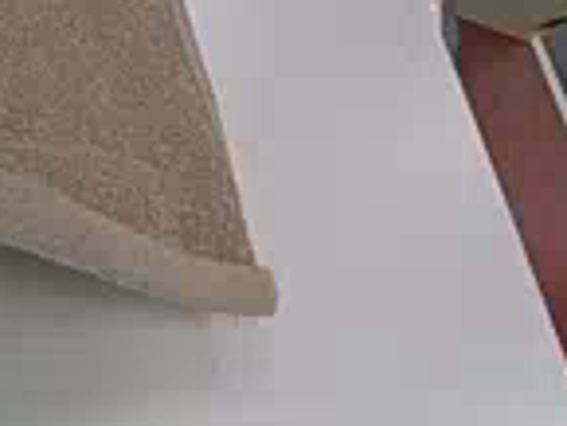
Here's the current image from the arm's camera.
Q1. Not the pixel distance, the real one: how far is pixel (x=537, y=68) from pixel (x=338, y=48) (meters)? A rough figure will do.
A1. Best guess: 2.77 metres.

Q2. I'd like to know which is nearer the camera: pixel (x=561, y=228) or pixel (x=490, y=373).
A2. Pretty sure it's pixel (x=490, y=373).

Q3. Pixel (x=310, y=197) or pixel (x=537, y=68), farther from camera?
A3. The farther one is pixel (x=537, y=68).

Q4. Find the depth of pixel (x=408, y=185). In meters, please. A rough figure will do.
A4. Somewhere near 0.40 metres.

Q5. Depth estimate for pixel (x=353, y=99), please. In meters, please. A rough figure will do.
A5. About 0.40 metres from the camera.

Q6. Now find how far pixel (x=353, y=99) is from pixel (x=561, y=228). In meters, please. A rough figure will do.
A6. roughly 2.32 metres

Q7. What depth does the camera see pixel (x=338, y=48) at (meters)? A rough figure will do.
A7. The camera is 0.41 metres from pixel (x=338, y=48).

